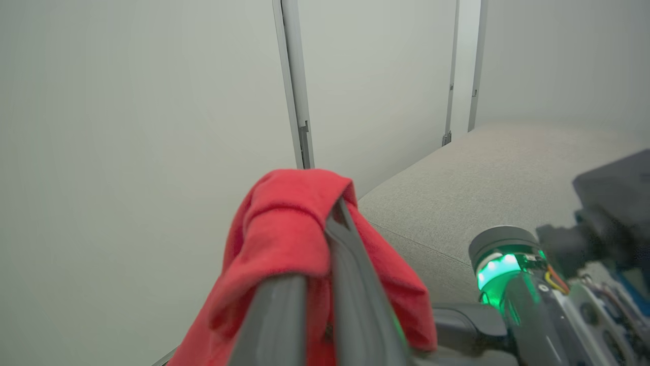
[request] Determine whether the spot at (467, 334) or the spot at (299, 126) is closer to the camera. Tell me briefly.
[reply] The spot at (467, 334) is the nearer one.
[request] Camera-to-spot at (420, 35) range? I need it in inches. Tell me briefly.
[reply] I'd say 43.6 in.
[request] Give the depth of the spot at (481, 36) relative to the camera. I need it in inches. Tell me briefly.
[reply] 49.8 in from the camera.
[request] Tell me which of the spot at (130, 247) and the spot at (323, 231) sits nearer to the lens. Tell me briefly.
[reply] The spot at (323, 231) is in front.
[request] What is the Euclidean distance between the spot at (481, 36) and the spot at (278, 111)? I need it in inches. Tell me briefly.
[reply] About 48.7 in, straight-line.
[request] What is the distance between the spot at (323, 231) and the spot at (420, 35), measured point to point? I need it in inches. Tell me briefly.
[reply] It comes to 50.7 in.
[request] Tell me how far into the scene the spot at (278, 111) sits, measured from the camera. I need it in inches. Tell me briefly.
[reply] Estimated at 26.3 in.
